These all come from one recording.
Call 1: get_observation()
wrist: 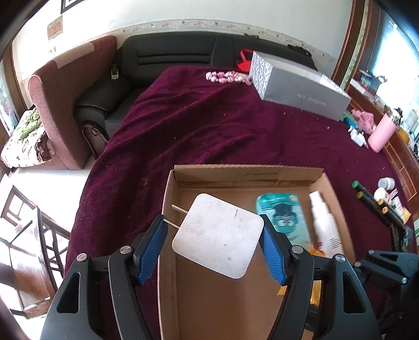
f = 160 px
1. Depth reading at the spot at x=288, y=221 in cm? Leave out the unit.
15.0
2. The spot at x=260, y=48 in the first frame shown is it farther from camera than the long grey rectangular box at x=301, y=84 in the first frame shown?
Yes
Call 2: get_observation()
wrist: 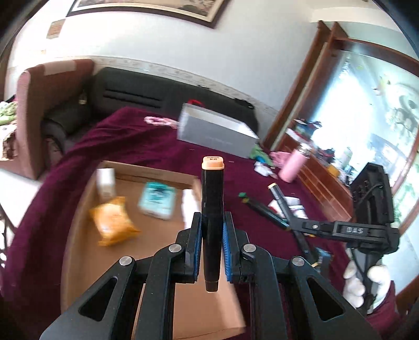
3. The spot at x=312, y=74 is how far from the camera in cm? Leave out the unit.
121.1
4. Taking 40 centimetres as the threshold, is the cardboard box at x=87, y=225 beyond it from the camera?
No
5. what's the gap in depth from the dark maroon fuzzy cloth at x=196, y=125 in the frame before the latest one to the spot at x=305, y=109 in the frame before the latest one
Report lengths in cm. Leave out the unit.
9.3
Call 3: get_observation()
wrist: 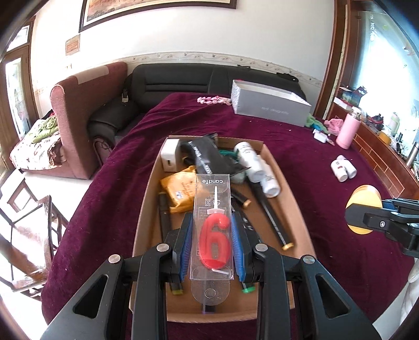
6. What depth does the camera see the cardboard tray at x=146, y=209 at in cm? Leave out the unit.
18.4
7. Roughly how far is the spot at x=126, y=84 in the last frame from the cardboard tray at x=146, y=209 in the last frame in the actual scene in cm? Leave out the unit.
160.8
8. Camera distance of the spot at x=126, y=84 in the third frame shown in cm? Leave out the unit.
123.3
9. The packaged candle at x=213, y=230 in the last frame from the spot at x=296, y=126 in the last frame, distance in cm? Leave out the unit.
56.6
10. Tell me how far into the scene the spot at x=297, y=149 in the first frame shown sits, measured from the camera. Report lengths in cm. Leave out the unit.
25.6
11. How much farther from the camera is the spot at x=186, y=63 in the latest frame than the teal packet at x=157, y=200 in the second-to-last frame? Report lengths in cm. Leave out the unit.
101.2
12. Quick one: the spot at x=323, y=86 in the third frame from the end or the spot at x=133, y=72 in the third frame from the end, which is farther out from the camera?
spot at x=133, y=72 in the third frame from the end
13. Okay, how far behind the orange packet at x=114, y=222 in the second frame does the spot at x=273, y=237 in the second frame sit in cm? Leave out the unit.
14.9
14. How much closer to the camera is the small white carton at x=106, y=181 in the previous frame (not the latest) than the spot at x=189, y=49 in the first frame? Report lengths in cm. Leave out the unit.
73.7
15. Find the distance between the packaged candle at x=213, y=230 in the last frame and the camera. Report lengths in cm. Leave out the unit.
10.4
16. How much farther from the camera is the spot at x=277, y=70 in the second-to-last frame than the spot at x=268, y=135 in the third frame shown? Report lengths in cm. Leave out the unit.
103.7
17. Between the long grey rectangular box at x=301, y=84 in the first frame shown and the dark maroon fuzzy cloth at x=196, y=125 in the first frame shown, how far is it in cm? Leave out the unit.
27.9
